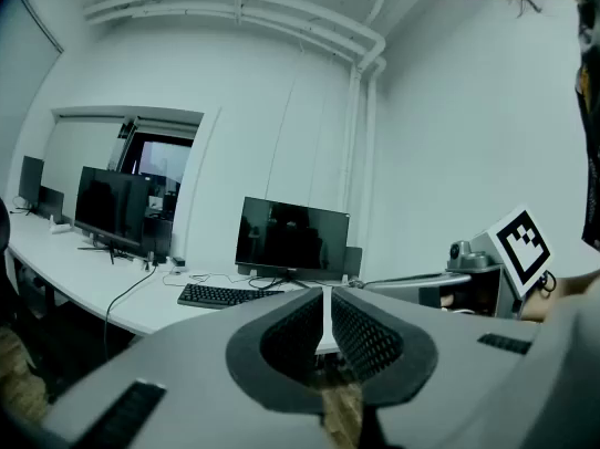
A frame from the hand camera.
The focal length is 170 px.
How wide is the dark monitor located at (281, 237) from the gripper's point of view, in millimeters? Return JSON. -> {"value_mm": 374}
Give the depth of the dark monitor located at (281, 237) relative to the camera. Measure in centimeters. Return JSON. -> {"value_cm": 88.8}
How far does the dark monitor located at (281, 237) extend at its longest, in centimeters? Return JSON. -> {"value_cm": 61.2}
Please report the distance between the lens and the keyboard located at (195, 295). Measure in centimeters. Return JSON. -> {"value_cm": 50.8}
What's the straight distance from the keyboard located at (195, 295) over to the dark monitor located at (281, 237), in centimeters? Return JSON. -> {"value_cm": 49.9}
